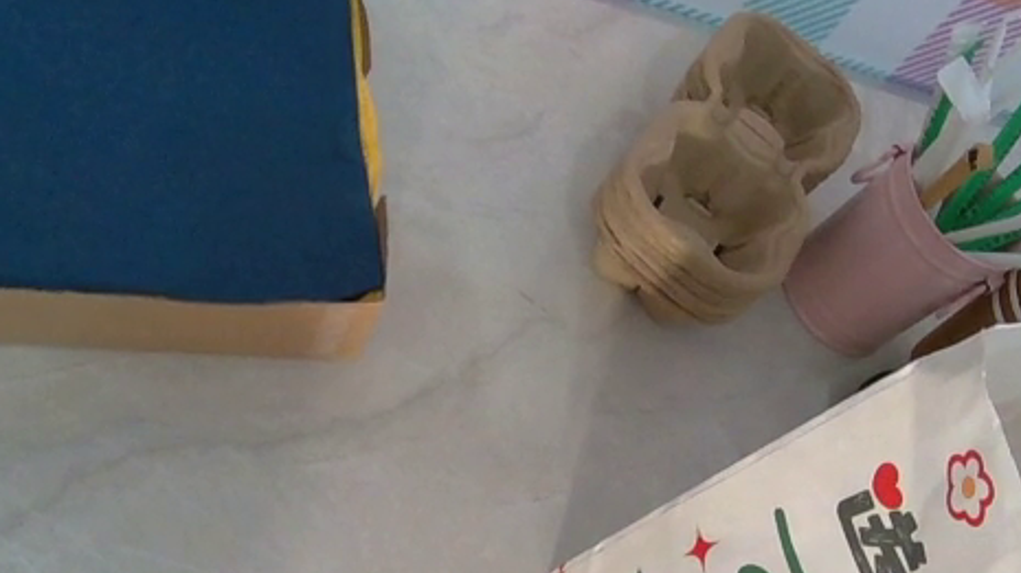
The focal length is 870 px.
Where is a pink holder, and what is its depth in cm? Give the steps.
Pixel: (874, 268)
Edges: (837, 213), (917, 320)
Size in the image = sqrt((917 - 837)^2 + (320 - 213)^2) = 134 px
Actual size: about 8.3 cm
Depth = focal length * actual size / size in the image = 870 * 8.3 / 134 = 53.9 cm
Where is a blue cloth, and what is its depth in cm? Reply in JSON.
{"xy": [110, 110], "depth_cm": 37.9}
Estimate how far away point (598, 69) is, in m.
0.584
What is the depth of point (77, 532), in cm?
33.8
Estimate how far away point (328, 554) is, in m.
0.377
